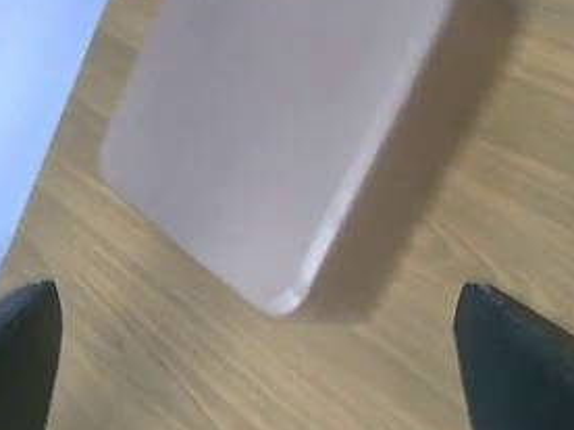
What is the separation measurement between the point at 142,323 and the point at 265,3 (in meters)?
0.229

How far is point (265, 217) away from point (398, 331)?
91mm

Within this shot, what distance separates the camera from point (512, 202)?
0.400 metres

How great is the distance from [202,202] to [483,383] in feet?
1.076

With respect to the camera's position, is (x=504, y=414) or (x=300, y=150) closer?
(x=504, y=414)

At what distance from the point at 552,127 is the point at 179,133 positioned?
20.3 centimetres

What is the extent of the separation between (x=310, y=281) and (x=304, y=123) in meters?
0.081

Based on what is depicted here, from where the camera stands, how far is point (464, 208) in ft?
1.360

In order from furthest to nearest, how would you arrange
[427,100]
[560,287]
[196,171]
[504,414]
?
[196,171] > [427,100] > [560,287] > [504,414]

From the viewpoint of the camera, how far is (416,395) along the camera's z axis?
1.330 ft

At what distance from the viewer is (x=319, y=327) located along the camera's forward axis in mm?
454

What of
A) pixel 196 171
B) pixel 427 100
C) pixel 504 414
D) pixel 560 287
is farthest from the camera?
pixel 196 171

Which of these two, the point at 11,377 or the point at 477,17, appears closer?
the point at 11,377

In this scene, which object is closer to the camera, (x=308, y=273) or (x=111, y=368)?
(x=308, y=273)

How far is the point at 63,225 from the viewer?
631mm

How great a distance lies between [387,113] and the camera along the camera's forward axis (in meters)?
0.393

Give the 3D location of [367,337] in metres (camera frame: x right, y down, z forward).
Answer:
(0.042, 0.066, 0.433)

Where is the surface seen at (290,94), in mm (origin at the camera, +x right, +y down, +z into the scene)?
(1, -62, 428)

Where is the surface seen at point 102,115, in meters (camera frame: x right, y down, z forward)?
(-0.142, -0.076, 0.630)

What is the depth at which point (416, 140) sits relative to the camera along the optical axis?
0.411 metres

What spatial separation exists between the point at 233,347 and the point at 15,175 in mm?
306

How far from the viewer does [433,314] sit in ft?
1.347

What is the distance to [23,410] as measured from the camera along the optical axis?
0.132m
